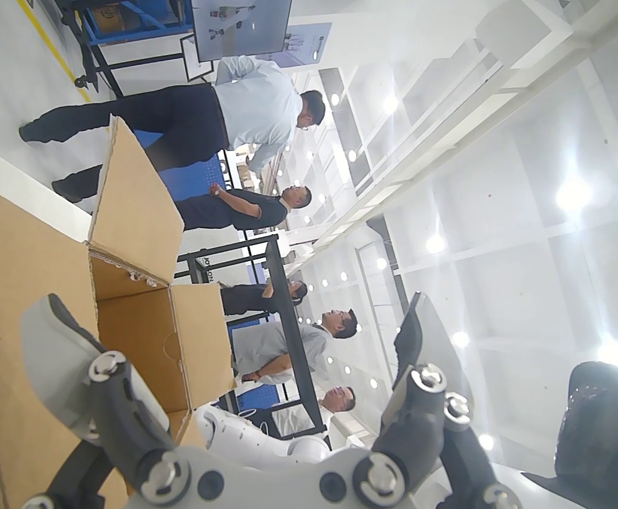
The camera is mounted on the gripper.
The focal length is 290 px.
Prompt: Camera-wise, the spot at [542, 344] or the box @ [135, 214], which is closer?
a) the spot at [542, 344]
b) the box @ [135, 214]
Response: b

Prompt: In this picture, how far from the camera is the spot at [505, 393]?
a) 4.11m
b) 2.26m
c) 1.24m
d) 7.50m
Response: a

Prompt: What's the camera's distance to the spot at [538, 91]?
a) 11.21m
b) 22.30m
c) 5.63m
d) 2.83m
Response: d

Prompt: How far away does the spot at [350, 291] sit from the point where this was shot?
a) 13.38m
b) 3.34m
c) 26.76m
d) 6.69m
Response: d

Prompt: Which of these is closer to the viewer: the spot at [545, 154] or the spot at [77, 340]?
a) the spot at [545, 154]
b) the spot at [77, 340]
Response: b

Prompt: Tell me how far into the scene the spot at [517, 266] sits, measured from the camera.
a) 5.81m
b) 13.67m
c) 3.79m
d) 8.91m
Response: c

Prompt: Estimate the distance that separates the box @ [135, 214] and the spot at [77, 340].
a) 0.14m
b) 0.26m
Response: b

